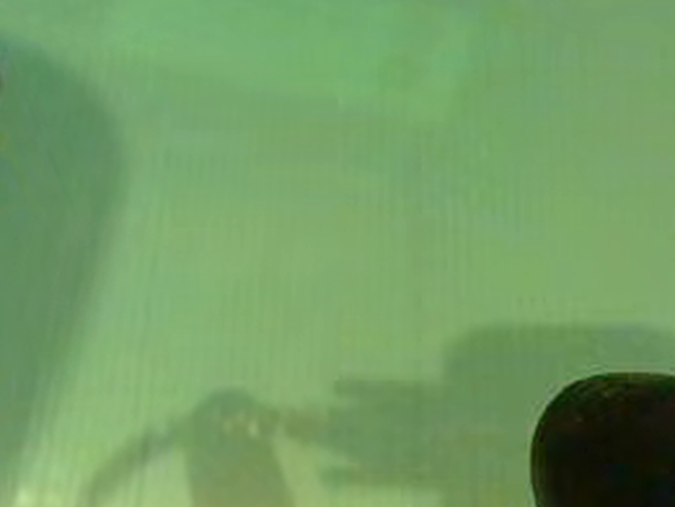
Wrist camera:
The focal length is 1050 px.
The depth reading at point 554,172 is 25.4 centimeters.
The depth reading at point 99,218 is 24.4 centimeters.
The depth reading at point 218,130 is 25.8 centimeters.
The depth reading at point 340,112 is 26.2 centimeters.
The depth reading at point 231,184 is 25.0 centimeters.
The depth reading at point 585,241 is 24.4 centimeters.
